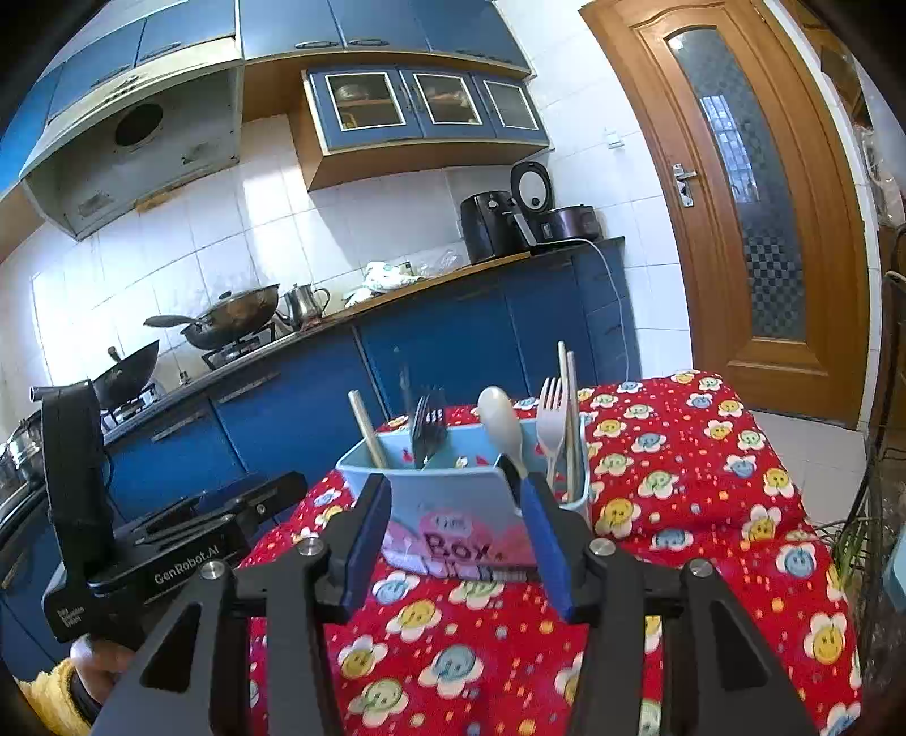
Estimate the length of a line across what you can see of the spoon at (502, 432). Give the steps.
True size: about 2.6 cm
Edges: (489, 439), (520, 424)
Size in the image = sqrt((520 - 489)^2 + (439 - 424)^2) = 34 px
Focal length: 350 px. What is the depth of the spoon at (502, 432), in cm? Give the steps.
Depth = focal length * true size / size in the image = 350 * 2.6 / 34 = 26.8 cm
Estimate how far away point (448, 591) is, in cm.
24.5
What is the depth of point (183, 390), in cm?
58.2
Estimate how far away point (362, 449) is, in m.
0.305
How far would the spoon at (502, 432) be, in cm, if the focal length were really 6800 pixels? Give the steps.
Depth = focal length * true size / size in the image = 6800 * 2.6 / 34 = 520.0 cm
